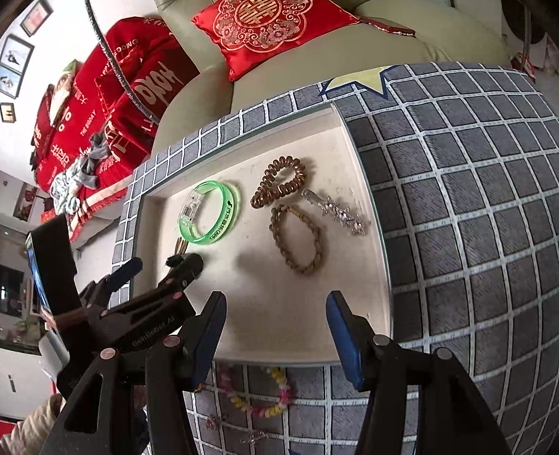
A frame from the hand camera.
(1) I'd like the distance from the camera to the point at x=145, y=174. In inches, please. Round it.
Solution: About 15 in.
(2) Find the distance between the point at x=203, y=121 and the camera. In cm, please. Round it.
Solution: About 48 cm.
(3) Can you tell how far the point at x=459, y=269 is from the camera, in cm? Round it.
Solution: About 13 cm.
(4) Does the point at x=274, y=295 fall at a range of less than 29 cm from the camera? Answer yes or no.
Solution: Yes.
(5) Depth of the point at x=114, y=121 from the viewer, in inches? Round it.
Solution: About 23 in.
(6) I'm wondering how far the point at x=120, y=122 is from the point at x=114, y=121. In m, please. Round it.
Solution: About 0.03 m.
